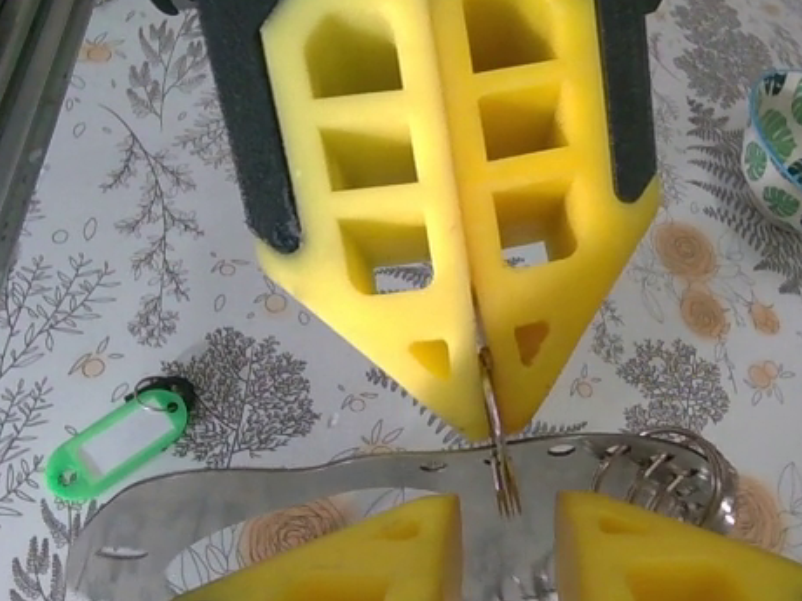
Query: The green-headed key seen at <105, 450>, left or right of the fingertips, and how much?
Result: 14.1 centimetres to the left
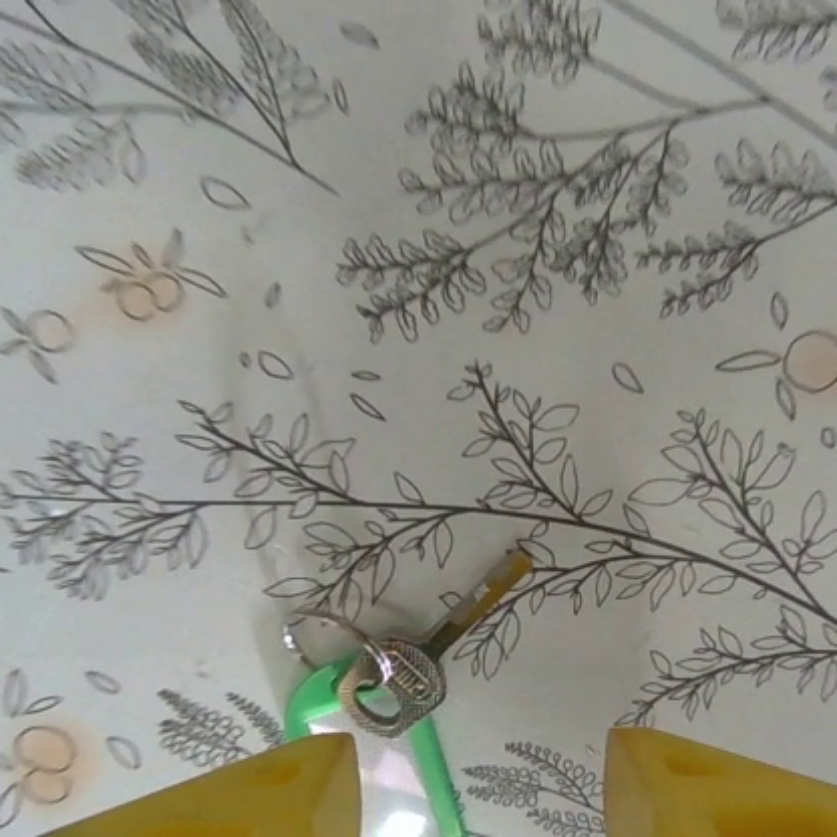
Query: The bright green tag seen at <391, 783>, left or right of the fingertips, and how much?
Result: 1.4 centimetres to the left
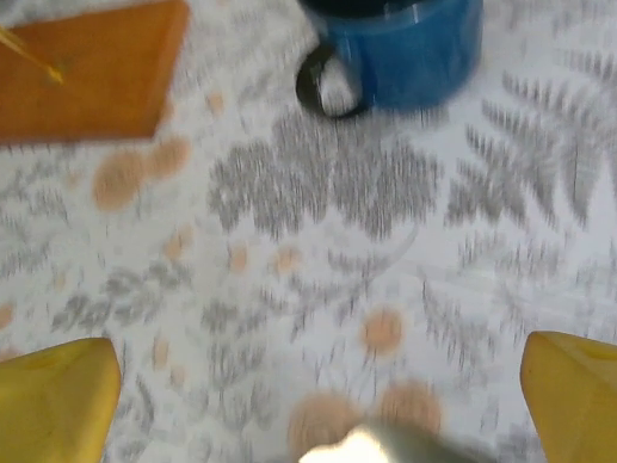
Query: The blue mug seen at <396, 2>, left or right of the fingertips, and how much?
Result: 4.8 centimetres to the right
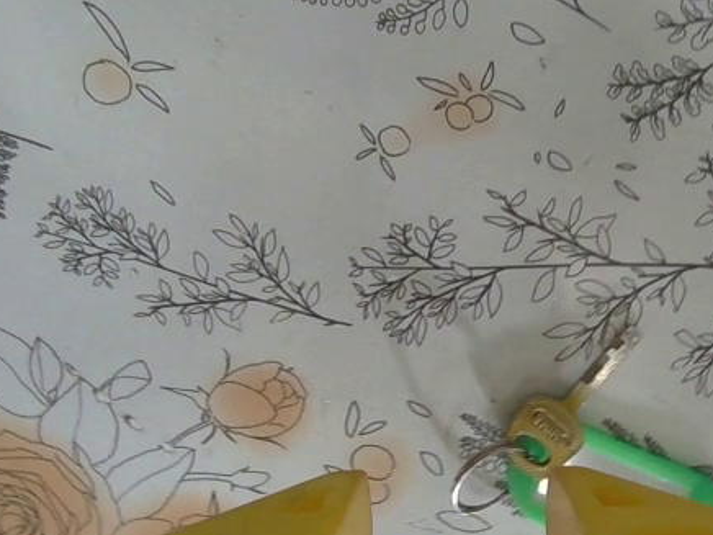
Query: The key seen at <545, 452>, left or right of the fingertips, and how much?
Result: 1.7 centimetres to the right
